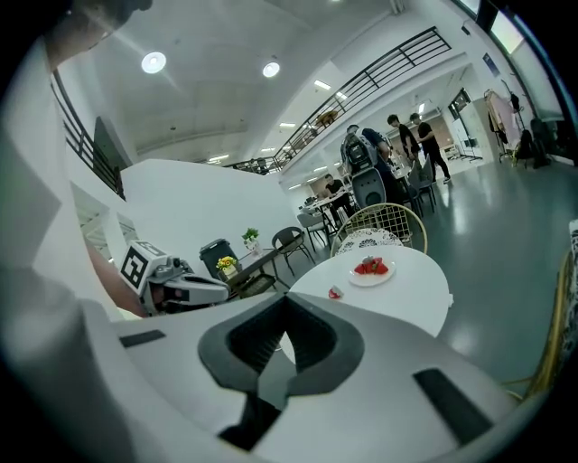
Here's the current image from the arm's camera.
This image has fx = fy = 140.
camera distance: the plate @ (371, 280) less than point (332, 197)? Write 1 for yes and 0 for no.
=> 1
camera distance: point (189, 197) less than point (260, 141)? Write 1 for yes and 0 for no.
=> 1
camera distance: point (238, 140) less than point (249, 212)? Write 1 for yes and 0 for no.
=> 0
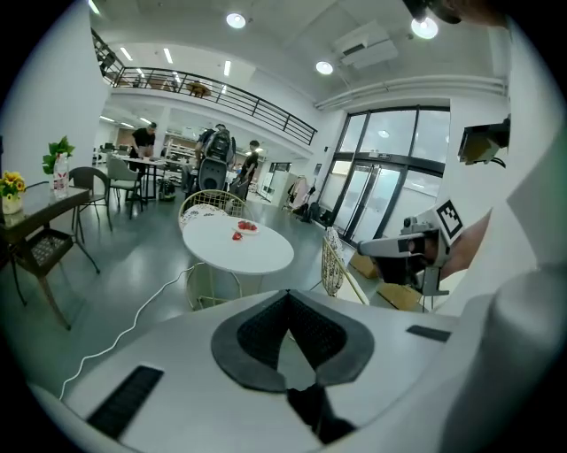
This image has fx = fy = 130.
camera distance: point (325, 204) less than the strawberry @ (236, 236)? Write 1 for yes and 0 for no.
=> 0
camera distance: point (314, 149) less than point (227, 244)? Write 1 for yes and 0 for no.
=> 0
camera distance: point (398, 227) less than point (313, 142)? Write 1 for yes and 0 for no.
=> 1
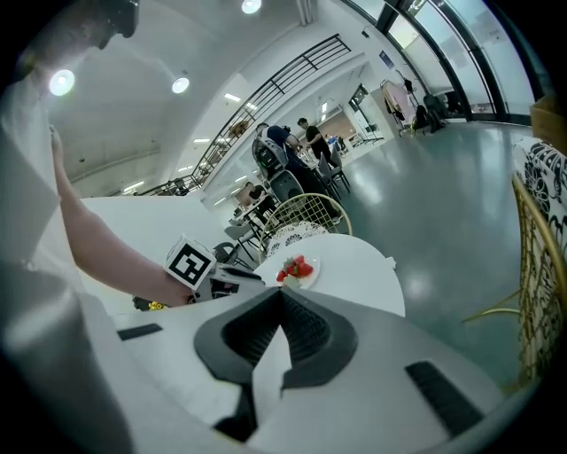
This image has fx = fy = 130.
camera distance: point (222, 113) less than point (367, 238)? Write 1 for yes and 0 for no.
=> 0
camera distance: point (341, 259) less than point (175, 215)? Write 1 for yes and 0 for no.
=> 1
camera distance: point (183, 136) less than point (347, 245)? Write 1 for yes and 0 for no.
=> 0
